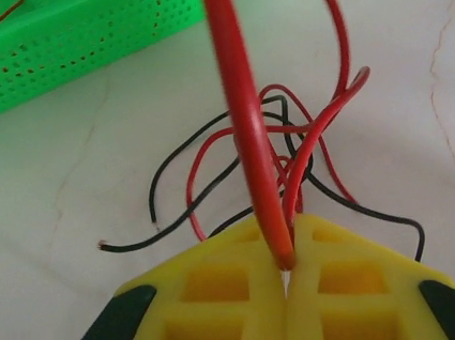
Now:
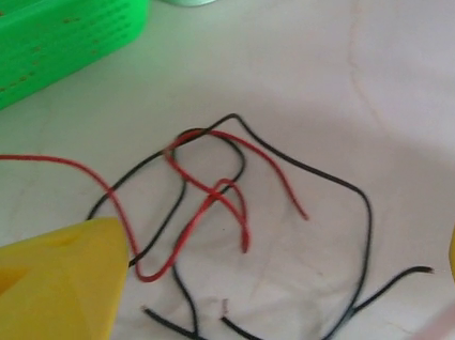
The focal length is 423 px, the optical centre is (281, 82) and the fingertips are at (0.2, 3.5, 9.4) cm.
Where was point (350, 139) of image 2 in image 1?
[411, 168]
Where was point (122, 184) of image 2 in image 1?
[163, 171]
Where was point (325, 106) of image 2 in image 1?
[390, 122]
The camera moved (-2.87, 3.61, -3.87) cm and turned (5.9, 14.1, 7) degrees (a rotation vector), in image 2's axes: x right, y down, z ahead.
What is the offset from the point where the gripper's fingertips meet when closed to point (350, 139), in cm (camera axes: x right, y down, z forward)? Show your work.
Same point in image 1: (411, 168)
Lens distortion: small
With the camera's turn undone = (411, 168) rotated by (-5.9, -14.1, -7) degrees = (317, 199)
Parallax in y = 199 - 139 = 60 px
Pixels from centre = 199 - 82 = 117 px
Depth = (focal length * move down - pixels from centre * move ahead) / parallax = (423 * 3.61 - 117 * (-3.87)) / 60 = (1527.03 - (-452.79)) / 60 = 1979.82 / 60 = 33.0 cm
Right of the camera = (x - centre x) * depth / focal length = (350 - 281) * 33.0 / 423 = 5.4 cm
Down from the camera = (y - centre y) * depth / focal length = (139 - 82) * 33.0 / 423 = 4.4 cm
Offset = (right, down, depth) - fingertips = (5.4, 4.4, 33.0) - (0.2, 3.5, 9.4) = (5.2, 0.9, 23.6) cm
Between the fingers? no
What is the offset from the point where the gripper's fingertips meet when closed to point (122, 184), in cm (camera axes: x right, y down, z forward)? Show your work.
Same point in image 1: (163, 171)
Lens distortion: small
With the camera's turn undone = (163, 171) rotated by (-5.9, -14.1, -7) degrees = (51, 253)
Parallax in x = 51 - 122 = -71 px
Pixels from centre = 51 - 281 = -230 px
Depth = (focal length * move right - pixels from centre * move ahead) / parallax = (423 * (-2.87) - (-230) * (-3.87)) / (-71) = (-1214.01 - 890.1) / (-71) = -2104.11 / (-71) = 29.6 cm
Right of the camera = (x - centre x) * depth / focal length = (122 - 281) * 29.6 / 423 = -11.1 cm
Down from the camera = (y - centre y) * depth / focal length = (184 - 82) * 29.6 / 423 = 7.1 cm
Offset = (right, down, depth) - fingertips = (-11.1, 7.1, 29.6) - (0.2, 3.5, 9.4) = (-11.3, 3.6, 20.2) cm
Between the fingers? no
